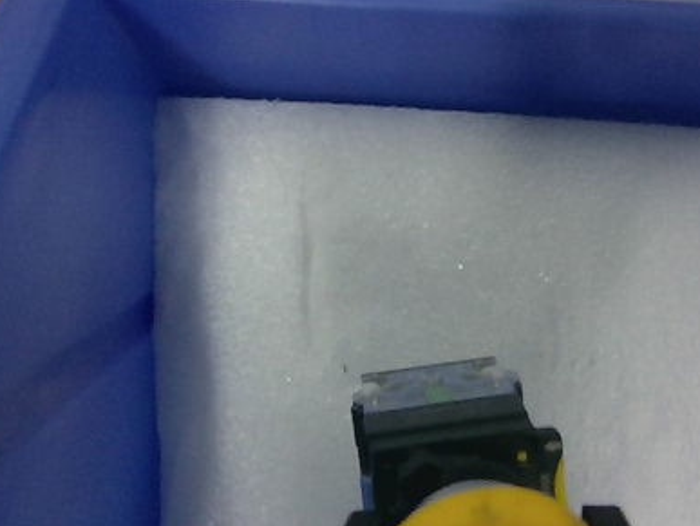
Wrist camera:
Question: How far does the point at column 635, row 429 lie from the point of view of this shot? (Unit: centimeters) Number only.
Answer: 22

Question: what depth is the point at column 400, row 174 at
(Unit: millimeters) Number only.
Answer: 213

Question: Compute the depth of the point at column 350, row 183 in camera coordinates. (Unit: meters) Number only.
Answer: 0.21

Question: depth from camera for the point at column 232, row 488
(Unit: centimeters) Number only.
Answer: 23

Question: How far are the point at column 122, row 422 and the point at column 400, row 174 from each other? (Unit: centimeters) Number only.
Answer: 9

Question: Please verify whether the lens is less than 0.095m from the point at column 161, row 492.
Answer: No.

